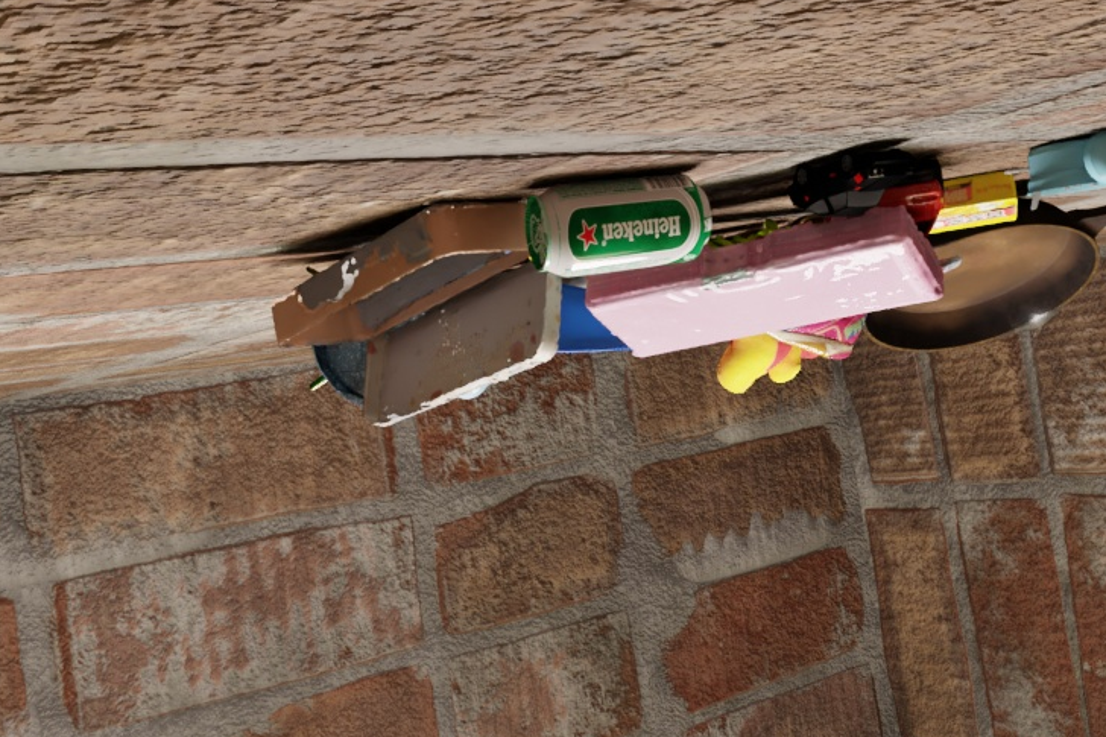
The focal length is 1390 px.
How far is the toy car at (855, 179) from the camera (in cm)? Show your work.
Endpoints: (789, 199), (921, 159)
True span ≈ 8.5 cm
Span in pixels = √((921 - 789)² + (199 - 159)²) = 138 px
Depth = focal length × true span / span in pixels = 1390 × 8.5 / 138 = 85.6 cm
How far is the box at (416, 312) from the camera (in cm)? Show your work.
Endpoints: (273, 329), (525, 206)
True span ≈ 17.6 cm
Span in pixels = √((525 - 273)² + (329 - 206)²) = 280 px
Depth = focal length × true span / span in pixels = 1390 × 17.6 / 280 = 87.4 cm
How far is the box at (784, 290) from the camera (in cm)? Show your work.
Endpoints: (593, 316), (933, 247)
True span ≈ 24.3 cm
Span in pixels = √((933 - 593)² + (316 - 247)²) = 347 px
Depth = focal length × true span / span in pixels = 1390 × 24.3 / 347 = 97.3 cm
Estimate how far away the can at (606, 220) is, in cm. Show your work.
Endpoints: (526, 236), (710, 213)
True span ≈ 10.7 cm
Span in pixels = √((710 - 526)² + (236 - 213)²) = 185 px
Depth = focal length × true span / span in pixels = 1390 × 10.7 / 185 = 80.4 cm
